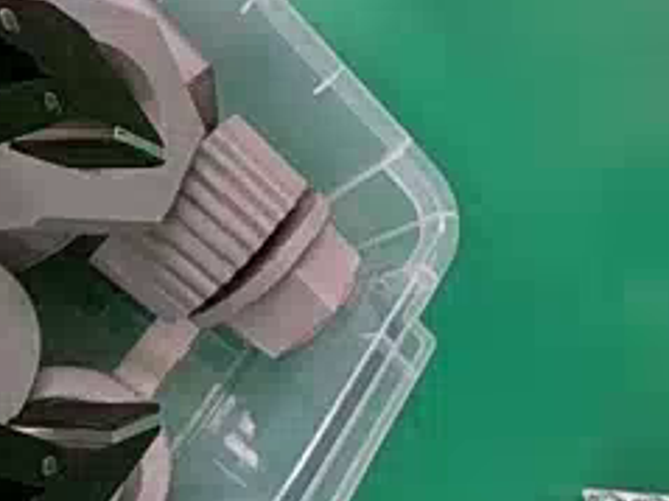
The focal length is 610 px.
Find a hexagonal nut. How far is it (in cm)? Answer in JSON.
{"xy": [284, 317], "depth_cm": 31.4}
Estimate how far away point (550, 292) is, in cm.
56.4
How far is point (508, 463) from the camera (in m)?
0.495
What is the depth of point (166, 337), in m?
0.350
